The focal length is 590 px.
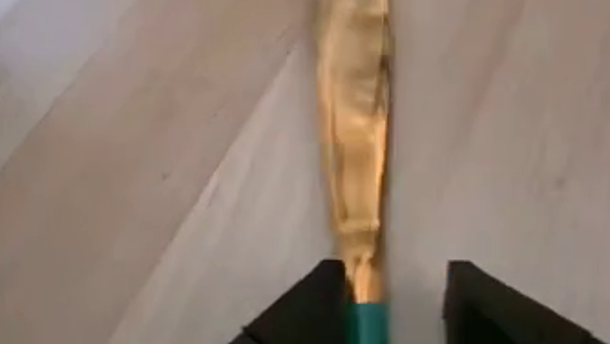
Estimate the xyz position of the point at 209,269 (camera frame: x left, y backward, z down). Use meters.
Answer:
(0.018, -0.113, 0.019)

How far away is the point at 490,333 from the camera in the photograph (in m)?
0.076

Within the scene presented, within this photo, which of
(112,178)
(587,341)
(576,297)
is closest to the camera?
(587,341)

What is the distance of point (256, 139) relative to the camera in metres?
0.125

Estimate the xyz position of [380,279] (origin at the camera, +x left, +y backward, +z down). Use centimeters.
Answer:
(-1.4, -10.4, 1.9)

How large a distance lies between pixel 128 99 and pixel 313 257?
59mm

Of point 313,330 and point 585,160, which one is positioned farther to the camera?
point 585,160

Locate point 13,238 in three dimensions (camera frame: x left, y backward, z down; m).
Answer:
(0.060, -0.123, 0.014)

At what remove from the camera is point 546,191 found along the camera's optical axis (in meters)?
0.111

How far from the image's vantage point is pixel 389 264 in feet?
0.352

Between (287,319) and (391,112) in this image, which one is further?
(391,112)

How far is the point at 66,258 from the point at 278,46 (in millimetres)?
64

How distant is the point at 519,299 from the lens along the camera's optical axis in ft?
0.278

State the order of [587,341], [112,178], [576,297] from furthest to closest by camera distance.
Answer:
[112,178], [576,297], [587,341]

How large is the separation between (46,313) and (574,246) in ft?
0.328

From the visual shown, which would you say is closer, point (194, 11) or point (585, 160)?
point (585, 160)

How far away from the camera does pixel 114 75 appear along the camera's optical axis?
0.461 feet

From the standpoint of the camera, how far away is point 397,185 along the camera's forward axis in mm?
114

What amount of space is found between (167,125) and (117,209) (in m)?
0.022

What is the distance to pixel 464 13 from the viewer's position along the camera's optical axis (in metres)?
0.133

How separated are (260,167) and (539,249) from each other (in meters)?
0.056

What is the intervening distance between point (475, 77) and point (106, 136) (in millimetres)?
81

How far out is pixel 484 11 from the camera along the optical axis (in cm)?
13.2
